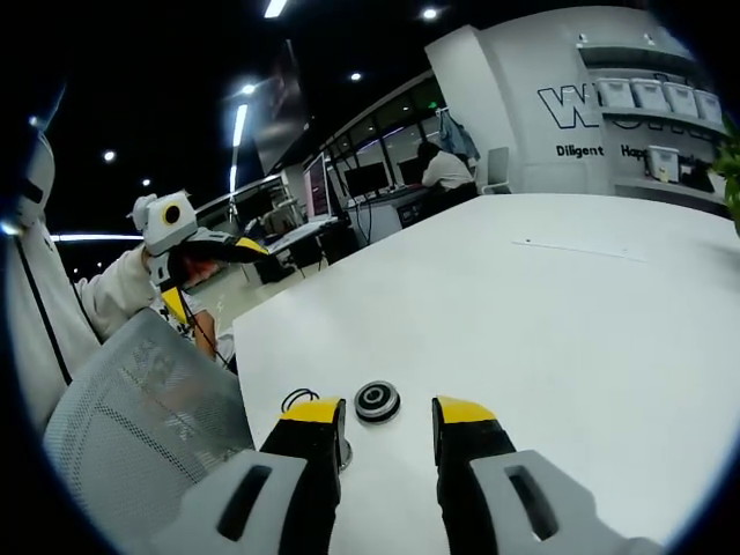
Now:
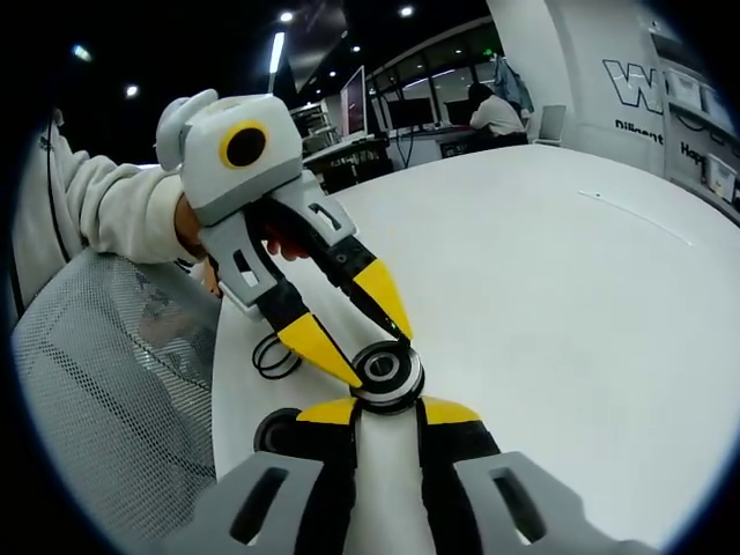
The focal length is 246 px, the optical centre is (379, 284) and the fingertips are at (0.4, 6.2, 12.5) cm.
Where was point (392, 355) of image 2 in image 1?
[379, 389]
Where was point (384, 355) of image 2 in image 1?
[374, 389]
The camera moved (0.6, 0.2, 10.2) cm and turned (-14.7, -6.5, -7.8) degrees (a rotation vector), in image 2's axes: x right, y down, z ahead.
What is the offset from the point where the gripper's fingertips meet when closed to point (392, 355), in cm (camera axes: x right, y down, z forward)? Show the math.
Same point in image 1: (379, 389)
Lens distortion: too large to triangulate
Depth ≈ 13.2 cm
Right of the camera = (x − centre x) × depth / focal length = (392 − 379) × 13.2 / 246 = 0.7 cm
Down from the camera = (y − centre y) × depth / focal length = (355 − 284) × 13.2 / 246 = 3.8 cm
From the fingertips = (right, down, depth) − fingertips = (0.7, 3.8, 13.2) − (0.4, 6.2, 12.5) = (0.3, -2.4, 0.7) cm
Is that point where the fingertips would close? no
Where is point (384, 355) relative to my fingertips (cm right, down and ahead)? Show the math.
Same point in image 1: (374, 389)
Lens distortion: too large to triangulate
Depth ≈ 13.3 cm
Right of the camera = (x − centre x) × depth / focal length = (384 − 379) × 13.3 / 246 = 0.3 cm
Down from the camera = (y − centre y) × depth / focal length = (355 − 284) × 13.3 / 246 = 3.8 cm
From the fingertips = (right, down, depth) − fingertips = (0.3, 3.8, 13.3) − (0.4, 6.2, 12.5) = (-0.1, -2.4, 0.8) cm
Is that point where the fingertips would close? no
